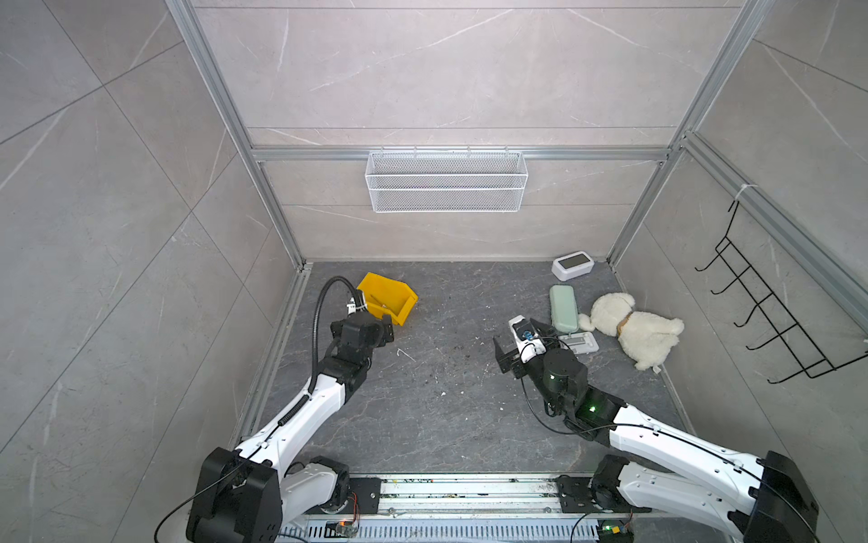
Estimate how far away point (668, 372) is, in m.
1.01
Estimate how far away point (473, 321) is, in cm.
106.3
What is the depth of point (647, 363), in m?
0.93
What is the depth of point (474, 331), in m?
1.04
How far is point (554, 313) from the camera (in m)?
1.05
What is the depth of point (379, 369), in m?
0.96
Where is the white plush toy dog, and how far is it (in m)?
(647, 338), 0.919 m
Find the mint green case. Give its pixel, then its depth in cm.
(564, 306), 106.2 cm
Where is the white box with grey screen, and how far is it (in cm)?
(570, 265), 114.5 cm
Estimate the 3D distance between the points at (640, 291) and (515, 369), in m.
0.69
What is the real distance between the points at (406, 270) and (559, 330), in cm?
56.2
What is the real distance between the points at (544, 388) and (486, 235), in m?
0.68
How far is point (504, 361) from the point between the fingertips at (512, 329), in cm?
9.9
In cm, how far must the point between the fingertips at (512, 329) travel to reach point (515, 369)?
11.0
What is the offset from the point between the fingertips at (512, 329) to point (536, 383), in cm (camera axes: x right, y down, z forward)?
2.4, 9.4, -11.4
